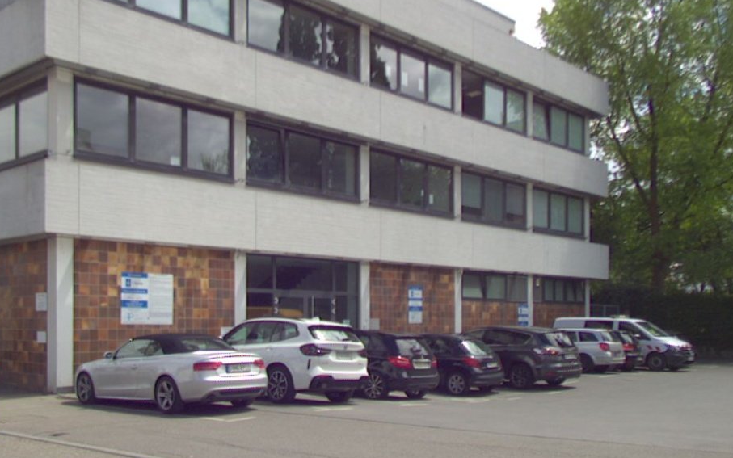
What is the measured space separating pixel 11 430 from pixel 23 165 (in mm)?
8380

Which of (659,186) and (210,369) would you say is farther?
(659,186)

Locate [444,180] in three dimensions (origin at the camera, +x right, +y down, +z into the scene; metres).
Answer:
(2.74, -1.67, 29.93)

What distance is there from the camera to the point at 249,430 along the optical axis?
37.5 ft

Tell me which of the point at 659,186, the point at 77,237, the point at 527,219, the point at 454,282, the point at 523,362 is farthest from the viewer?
the point at 659,186

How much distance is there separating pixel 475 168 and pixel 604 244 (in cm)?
1351

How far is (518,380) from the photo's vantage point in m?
21.8

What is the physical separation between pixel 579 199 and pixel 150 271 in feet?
77.5

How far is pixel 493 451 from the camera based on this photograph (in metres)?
9.69

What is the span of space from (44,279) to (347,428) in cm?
910

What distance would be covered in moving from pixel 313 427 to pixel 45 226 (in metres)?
8.06

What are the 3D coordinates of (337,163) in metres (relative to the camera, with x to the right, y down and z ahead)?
(-1.05, -2.18, 28.34)

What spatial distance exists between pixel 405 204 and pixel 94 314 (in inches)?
607

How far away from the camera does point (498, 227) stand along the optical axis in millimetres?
31830

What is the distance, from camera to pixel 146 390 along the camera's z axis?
13.6 m

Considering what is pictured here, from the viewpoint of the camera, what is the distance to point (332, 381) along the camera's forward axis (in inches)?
587

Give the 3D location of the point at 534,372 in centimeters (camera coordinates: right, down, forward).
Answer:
(435, 366, 2137)

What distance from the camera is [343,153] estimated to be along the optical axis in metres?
26.0

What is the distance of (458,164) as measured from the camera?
2958 cm

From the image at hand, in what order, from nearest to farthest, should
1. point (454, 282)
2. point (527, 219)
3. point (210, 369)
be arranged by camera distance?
point (210, 369), point (454, 282), point (527, 219)

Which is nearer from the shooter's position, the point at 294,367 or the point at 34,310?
the point at 294,367

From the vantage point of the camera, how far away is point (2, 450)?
31.9 feet

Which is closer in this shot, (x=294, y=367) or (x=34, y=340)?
(x=294, y=367)
